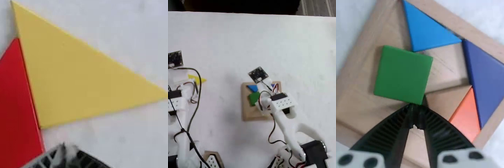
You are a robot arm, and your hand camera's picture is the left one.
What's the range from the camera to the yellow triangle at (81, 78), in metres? It's about 0.157m away.
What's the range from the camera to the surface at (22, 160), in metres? It's about 0.156m away.
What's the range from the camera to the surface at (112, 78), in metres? It's about 0.159m away.
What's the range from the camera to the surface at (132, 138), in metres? It's about 0.158m away.
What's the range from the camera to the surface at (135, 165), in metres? It's about 0.158m away.
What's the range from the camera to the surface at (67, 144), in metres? It's about 0.157m away.
